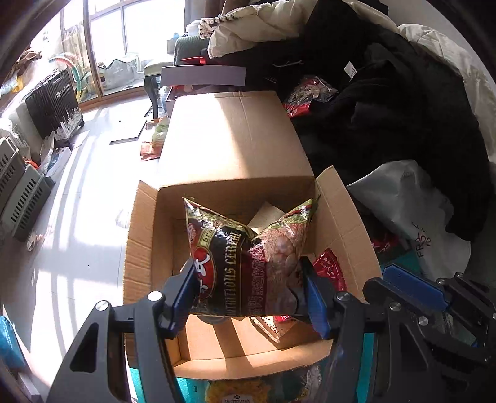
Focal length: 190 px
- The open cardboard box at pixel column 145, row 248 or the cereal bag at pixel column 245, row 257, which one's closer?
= cereal bag
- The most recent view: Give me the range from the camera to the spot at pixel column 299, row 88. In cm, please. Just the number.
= 32.7
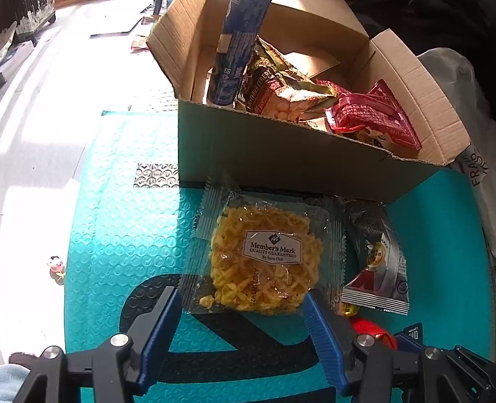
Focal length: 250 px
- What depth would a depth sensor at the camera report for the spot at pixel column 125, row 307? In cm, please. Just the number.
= 14.4
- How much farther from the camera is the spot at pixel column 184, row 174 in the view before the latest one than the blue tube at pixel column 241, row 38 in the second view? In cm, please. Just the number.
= 10.1
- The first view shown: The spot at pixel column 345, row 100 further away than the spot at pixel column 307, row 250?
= No
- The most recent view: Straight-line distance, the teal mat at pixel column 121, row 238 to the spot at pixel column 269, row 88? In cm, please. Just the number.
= 16.5
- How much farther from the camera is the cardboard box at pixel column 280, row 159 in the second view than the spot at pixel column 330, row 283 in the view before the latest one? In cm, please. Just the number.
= 8.2
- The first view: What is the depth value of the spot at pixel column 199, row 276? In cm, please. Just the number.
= 8.7
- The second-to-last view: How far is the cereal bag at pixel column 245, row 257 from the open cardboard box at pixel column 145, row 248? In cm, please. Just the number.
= 15.3
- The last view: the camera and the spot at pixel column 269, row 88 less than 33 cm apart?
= Yes
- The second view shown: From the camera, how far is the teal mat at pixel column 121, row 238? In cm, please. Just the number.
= 16.5
